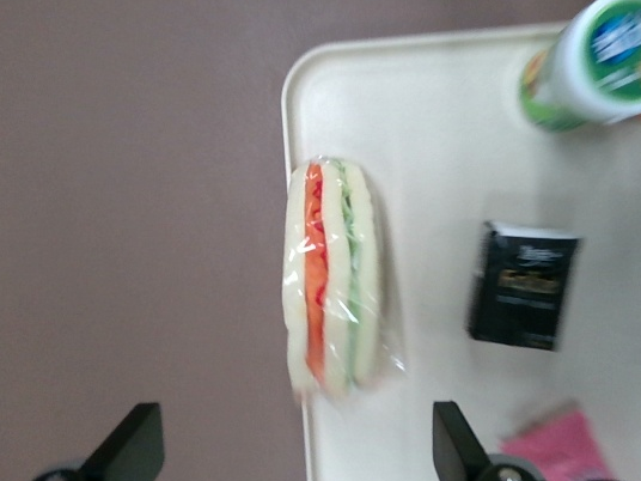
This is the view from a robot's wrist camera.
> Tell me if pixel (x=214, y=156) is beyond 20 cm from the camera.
yes
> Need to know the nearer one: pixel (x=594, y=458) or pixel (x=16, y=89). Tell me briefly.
Between pixel (x=594, y=458) and pixel (x=16, y=89), the lens is nearest to pixel (x=594, y=458).
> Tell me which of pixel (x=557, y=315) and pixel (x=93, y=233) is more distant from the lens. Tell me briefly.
Looking at pixel (x=557, y=315) and pixel (x=93, y=233), the one further back is pixel (x=93, y=233).
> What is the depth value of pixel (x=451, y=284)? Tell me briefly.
In this image, the depth of pixel (x=451, y=284) is roughly 30.1 cm.
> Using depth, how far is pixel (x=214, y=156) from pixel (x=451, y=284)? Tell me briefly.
Straight-line distance, pixel (x=214, y=156) to pixel (x=451, y=284): 17.9 cm.
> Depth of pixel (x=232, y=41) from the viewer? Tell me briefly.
The distance between the lens and pixel (x=232, y=41) is 30.0 cm.
